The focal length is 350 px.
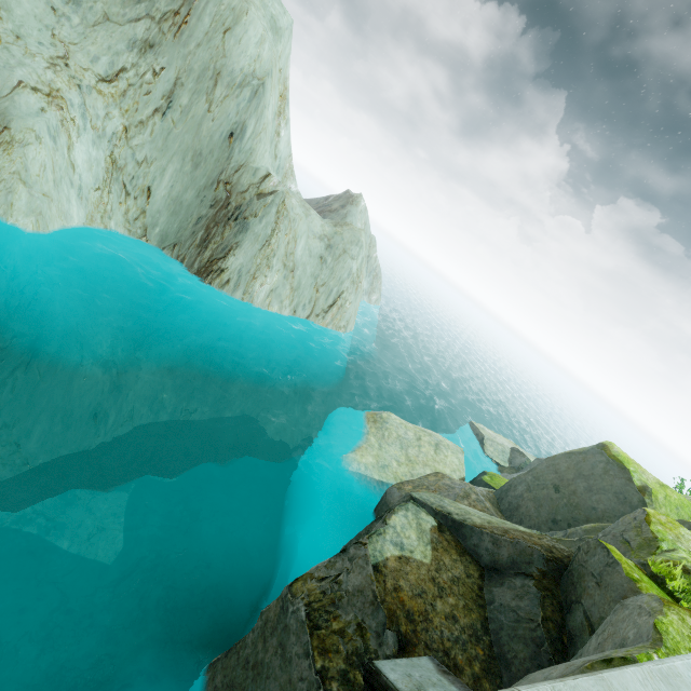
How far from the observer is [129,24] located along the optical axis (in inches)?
610

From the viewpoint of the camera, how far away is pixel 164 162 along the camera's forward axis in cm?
1742

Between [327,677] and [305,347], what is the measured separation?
20.2 metres

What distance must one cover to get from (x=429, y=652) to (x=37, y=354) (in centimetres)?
1700

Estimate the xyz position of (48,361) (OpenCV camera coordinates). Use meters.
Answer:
(-12.33, 0.65, 14.32)

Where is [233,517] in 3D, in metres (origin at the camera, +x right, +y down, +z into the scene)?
(-4.30, 6.62, 13.28)

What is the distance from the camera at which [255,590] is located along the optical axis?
11688mm

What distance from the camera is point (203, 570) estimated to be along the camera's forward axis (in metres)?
11.2

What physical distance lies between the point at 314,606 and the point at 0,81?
19.5 metres

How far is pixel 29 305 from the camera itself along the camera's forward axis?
13.8m

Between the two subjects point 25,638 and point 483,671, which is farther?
point 25,638

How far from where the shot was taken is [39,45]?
13656mm

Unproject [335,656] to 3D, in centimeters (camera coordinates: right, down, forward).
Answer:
(-14, 425, 472)

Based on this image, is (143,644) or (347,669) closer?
(347,669)

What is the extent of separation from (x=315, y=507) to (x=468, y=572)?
6.64 meters

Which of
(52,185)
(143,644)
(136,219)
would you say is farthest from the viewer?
(136,219)

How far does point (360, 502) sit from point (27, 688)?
9.19 metres

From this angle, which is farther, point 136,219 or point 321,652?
point 136,219

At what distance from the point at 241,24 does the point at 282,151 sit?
703 centimetres

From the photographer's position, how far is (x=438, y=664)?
11.4ft

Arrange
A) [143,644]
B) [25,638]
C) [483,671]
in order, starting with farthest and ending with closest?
1. [143,644]
2. [25,638]
3. [483,671]

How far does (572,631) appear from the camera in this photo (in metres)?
5.27

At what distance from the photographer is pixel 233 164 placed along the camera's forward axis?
60.2 ft
